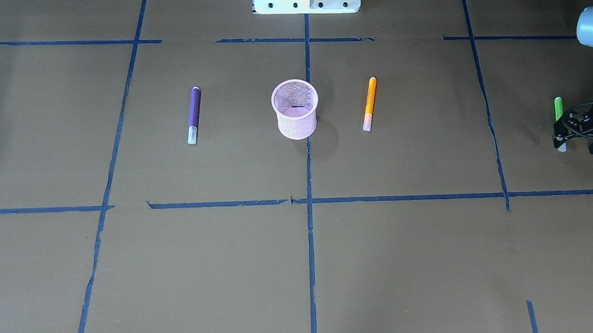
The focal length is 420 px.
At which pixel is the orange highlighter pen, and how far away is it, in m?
(372, 85), 0.945 m
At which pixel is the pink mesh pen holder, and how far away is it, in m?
(294, 101), 0.911 m
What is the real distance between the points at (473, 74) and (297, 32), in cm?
42.9
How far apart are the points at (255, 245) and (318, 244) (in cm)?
11.9
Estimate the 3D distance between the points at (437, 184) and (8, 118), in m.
0.911
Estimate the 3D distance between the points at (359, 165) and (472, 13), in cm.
51.2
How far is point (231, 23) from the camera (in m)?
1.012
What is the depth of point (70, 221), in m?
0.798
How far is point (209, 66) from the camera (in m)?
0.956
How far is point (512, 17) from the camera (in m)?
1.057
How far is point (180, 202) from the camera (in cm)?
81.9
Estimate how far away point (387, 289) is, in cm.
77.5
